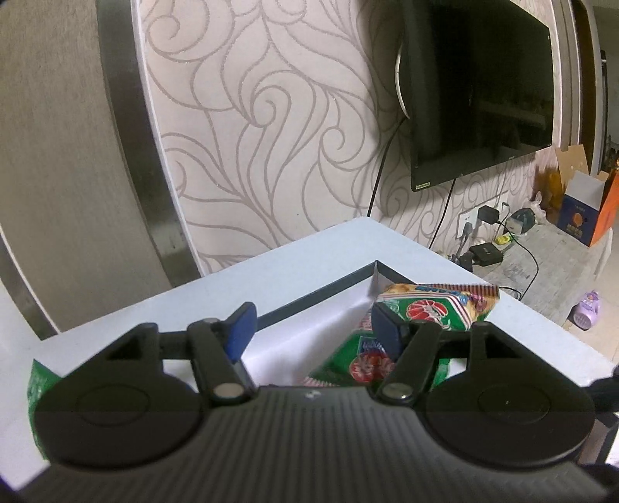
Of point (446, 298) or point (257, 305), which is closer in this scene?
point (446, 298)

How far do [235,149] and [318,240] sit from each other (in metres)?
0.210

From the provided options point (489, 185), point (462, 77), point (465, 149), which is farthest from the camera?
point (489, 185)

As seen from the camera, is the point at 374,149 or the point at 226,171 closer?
the point at 226,171

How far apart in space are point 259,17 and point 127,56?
0.758 feet

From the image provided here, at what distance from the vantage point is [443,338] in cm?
8.6

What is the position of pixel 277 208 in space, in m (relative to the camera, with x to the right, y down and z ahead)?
(-0.069, -0.061, 0.542)

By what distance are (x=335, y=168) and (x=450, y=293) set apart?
0.418 metres

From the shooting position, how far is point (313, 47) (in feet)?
1.442

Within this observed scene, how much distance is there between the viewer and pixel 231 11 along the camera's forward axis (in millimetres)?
350

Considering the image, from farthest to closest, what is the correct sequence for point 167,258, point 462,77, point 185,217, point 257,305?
point 462,77 → point 185,217 → point 167,258 → point 257,305

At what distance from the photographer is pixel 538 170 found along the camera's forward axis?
1.034 metres

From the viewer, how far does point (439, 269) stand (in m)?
0.334

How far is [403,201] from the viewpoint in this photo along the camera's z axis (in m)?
0.676

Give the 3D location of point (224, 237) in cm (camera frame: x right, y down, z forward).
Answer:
(-16.4, -0.5, 51.7)

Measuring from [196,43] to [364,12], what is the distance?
339 mm

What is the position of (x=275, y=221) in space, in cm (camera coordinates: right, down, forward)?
(-7.3, -3.6, 55.1)

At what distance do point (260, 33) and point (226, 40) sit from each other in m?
0.061

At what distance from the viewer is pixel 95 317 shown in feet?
1.299

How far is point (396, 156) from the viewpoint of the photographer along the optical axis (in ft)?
2.011

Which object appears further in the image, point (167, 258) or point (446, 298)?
point (167, 258)

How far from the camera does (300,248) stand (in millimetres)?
423

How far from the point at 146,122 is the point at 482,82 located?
0.724 m
